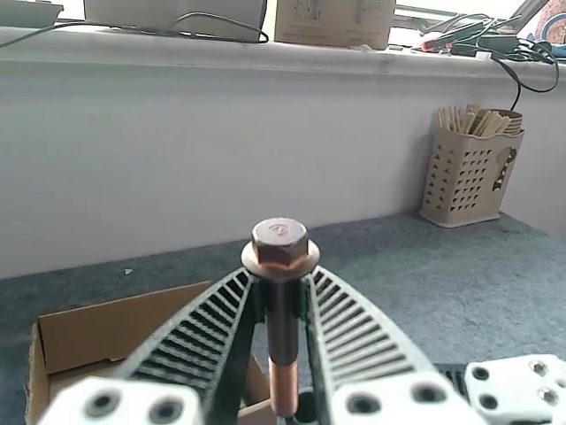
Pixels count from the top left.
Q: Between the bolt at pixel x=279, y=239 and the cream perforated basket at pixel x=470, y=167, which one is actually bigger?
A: cream perforated basket
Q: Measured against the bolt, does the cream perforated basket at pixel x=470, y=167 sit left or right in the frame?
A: right
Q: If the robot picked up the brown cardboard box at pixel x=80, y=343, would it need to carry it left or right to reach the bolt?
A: right
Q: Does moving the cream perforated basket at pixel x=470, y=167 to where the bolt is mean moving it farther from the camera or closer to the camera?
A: closer
